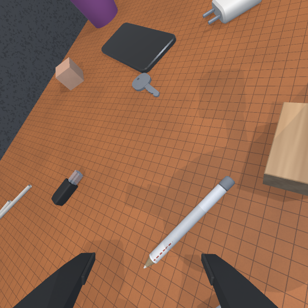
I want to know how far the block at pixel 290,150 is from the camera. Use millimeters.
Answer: 124 mm
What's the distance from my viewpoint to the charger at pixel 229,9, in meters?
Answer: 0.221 m
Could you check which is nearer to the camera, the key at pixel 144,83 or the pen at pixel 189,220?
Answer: the pen
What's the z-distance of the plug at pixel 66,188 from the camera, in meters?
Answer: 0.226 m
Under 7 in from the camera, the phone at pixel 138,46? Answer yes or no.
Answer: no
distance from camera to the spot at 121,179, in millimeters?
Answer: 212 mm
